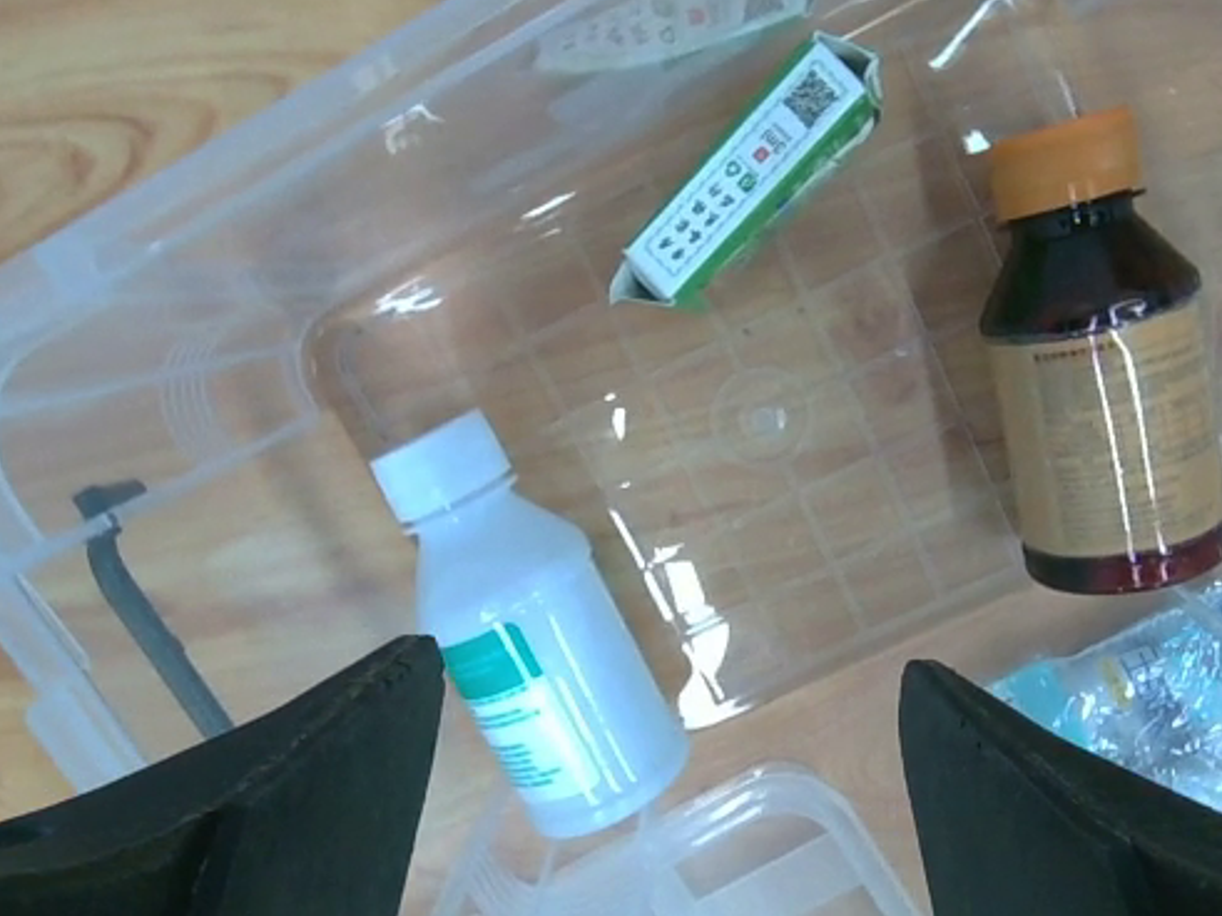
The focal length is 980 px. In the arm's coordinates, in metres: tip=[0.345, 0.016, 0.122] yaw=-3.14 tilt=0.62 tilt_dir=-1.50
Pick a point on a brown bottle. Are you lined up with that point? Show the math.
Brown bottle: pixel (1088, 319)
Going straight down, the gripper lands at: (693, 512)
Error right in the image ~ 0.080 m
Error up in the image ~ 0.053 m
Image right, in the arm's axes = (cos(yaw), sin(yaw)) = (cos(-3.14), sin(-3.14)) = (-1.000, -0.002)
Image up, in the arm's axes = (-sin(yaw), cos(yaw)) = (0.002, -1.000)
Move = error right * image right + error up * image up = 0.080 * (-1.000, -0.002) + 0.053 * (0.002, -1.000) = (-0.080, -0.053) m
Target = tip + move = (0.345, 0.016) + (-0.080, -0.053) = (0.265, -0.037) m
Distance to move = sqrt((-0.080)**2 + (-0.053)**2) = 0.096 m
Lined up (within 0.02 m)? 0.096 >= 0.02, so no
